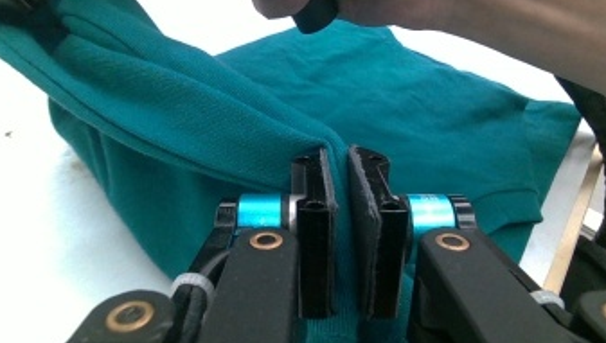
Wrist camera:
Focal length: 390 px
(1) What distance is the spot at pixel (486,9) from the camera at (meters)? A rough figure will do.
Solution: 0.19
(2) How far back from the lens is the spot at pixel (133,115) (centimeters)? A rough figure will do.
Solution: 13
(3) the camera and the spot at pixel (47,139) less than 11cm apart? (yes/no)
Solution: No.
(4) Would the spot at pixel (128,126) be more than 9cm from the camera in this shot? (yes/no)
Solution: Yes.
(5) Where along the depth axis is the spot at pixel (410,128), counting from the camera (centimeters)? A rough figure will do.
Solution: 23
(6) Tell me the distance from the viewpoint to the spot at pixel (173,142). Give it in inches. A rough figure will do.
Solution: 5
